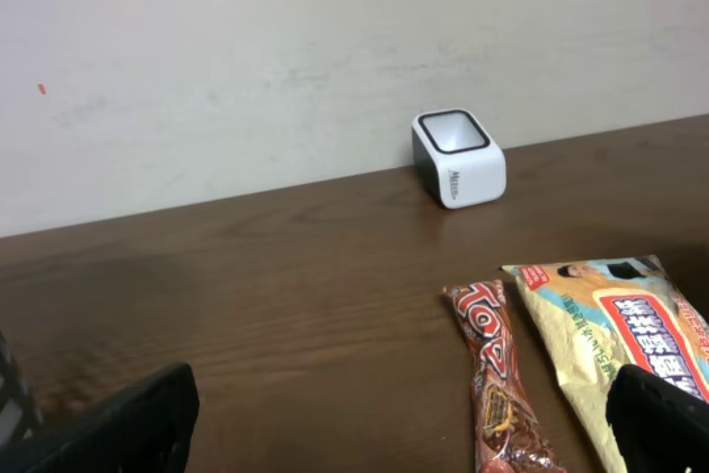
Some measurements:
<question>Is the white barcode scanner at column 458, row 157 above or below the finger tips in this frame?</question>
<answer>above</answer>
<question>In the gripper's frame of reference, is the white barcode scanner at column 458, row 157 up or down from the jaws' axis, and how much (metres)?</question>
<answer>down by 0.064</answer>
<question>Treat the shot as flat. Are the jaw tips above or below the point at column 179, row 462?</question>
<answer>above</answer>
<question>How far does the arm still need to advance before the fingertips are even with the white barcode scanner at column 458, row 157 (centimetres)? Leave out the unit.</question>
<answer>42.1</answer>
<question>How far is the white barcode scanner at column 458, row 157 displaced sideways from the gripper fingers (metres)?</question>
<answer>right by 0.069</answer>
